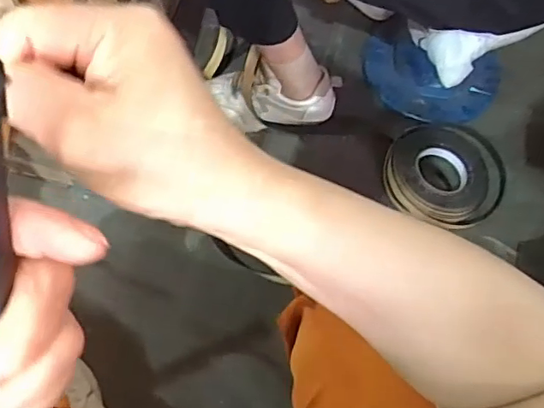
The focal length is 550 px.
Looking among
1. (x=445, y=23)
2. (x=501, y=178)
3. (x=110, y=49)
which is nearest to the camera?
(x=110, y=49)

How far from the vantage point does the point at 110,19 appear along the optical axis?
0.191m

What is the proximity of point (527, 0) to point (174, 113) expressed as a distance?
46.9 cm

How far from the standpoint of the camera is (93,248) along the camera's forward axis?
0.532 feet

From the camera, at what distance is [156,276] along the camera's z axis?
2.525 ft

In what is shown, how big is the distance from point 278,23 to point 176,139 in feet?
1.865

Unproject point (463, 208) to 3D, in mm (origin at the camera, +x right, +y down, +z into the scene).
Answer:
(282, 6, 814)

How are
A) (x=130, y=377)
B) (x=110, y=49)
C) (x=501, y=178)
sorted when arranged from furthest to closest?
(x=501, y=178), (x=130, y=377), (x=110, y=49)

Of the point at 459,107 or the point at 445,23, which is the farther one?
the point at 459,107

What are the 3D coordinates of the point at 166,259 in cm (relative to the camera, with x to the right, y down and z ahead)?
(-14.5, 7.7, 76.6)

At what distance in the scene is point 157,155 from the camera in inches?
7.46

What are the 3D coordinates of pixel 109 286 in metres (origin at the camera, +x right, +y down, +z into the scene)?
(-0.227, 0.115, 0.777)

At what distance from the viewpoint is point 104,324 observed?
0.724 m

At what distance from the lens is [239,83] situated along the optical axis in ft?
2.768

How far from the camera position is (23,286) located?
0.177 metres

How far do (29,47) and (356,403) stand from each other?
0.257 m

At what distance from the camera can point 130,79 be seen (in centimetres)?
18.6

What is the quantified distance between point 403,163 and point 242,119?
252 millimetres

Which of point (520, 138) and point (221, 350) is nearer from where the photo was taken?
point (221, 350)

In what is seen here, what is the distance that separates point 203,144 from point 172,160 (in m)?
0.012

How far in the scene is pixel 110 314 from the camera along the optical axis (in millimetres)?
724

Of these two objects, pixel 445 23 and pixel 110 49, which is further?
pixel 445 23

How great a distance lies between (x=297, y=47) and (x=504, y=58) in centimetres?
38.4
